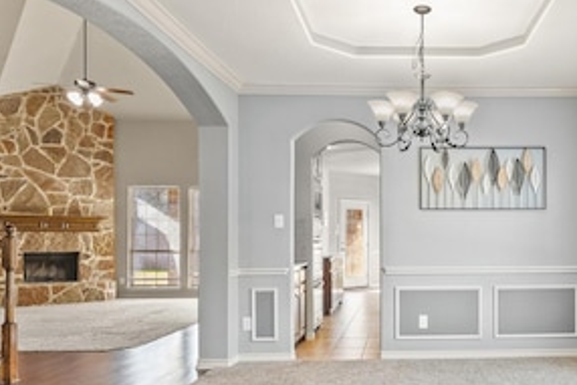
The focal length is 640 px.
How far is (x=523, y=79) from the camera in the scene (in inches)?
217

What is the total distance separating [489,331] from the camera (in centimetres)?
564

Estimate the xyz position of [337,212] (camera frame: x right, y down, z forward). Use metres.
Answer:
(1.12, 0.46, 14.26)

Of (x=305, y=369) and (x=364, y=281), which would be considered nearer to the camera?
(x=305, y=369)

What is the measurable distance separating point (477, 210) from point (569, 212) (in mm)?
874

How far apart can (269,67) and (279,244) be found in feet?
5.21

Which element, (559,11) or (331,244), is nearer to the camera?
(559,11)

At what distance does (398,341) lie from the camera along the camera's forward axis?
19.0ft

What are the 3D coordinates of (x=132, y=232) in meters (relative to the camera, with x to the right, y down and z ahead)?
(-2.79, 0.80, 12.58)

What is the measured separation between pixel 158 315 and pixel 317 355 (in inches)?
166

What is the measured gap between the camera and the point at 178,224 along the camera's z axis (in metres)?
12.6

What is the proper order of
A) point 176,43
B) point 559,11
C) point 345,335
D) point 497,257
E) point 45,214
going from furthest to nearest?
point 45,214 → point 345,335 → point 497,257 → point 176,43 → point 559,11

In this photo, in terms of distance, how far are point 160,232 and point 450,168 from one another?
25.5ft

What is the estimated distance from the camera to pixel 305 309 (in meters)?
7.24

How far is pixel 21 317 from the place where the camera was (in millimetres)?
9858

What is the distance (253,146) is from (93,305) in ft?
21.6

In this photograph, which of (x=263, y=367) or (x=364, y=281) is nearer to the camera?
(x=263, y=367)

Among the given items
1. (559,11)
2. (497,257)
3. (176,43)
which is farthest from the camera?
(497,257)

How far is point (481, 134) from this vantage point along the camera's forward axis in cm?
586

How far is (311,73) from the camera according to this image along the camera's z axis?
568cm

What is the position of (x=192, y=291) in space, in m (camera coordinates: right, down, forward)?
(-1.71, 1.86, 12.28)

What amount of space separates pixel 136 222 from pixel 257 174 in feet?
23.0

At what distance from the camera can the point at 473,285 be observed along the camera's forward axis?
5729 millimetres
